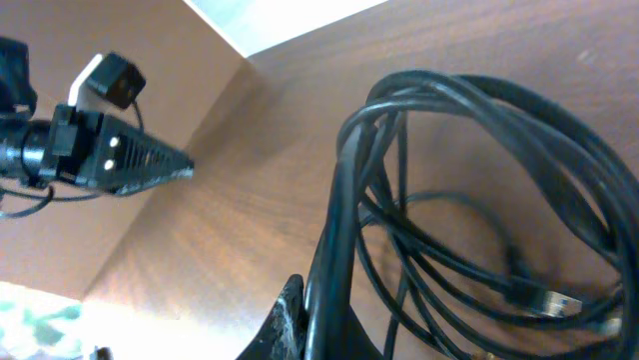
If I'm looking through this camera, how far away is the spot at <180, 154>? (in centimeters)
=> 31.8
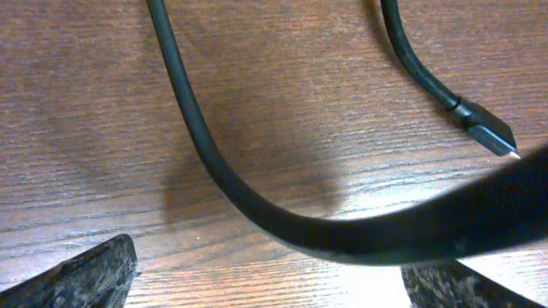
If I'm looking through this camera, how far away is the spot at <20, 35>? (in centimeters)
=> 10.0
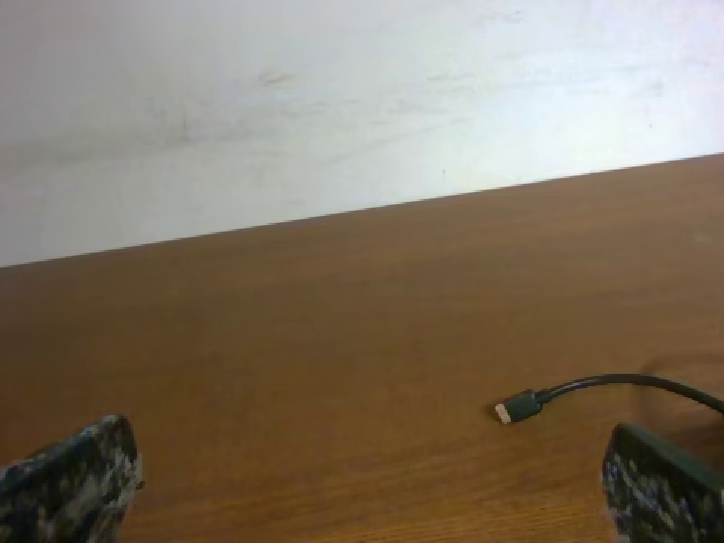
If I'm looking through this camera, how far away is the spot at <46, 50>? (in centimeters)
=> 52.7
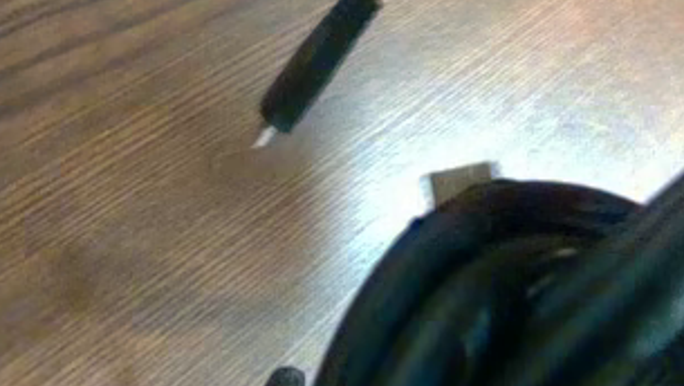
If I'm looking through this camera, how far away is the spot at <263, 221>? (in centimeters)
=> 26.0
